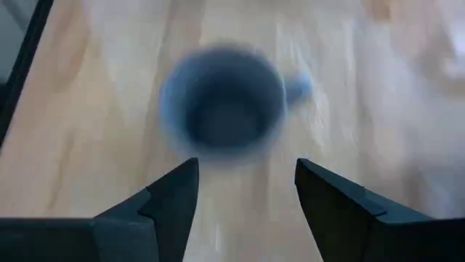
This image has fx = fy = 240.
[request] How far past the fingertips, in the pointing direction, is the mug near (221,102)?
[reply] About 14.3 cm.
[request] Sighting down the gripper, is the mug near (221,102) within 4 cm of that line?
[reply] Yes.
